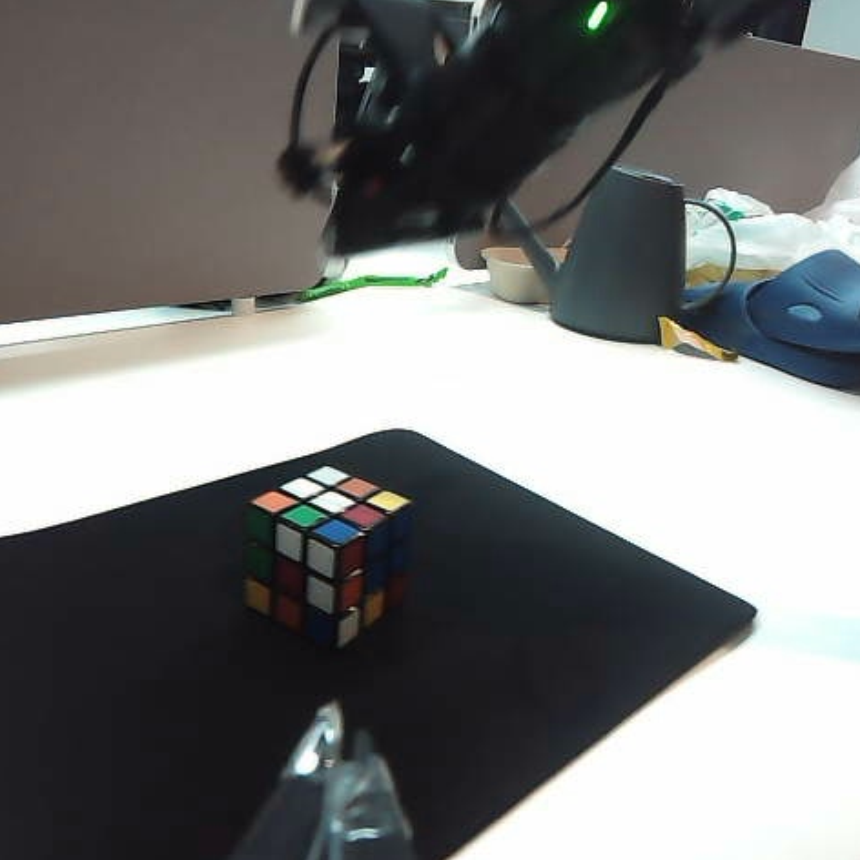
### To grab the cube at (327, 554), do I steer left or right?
left

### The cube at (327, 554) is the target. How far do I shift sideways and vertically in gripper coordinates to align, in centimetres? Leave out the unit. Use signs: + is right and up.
[-3.3, -14.5]

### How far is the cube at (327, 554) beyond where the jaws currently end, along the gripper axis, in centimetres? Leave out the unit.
22.9

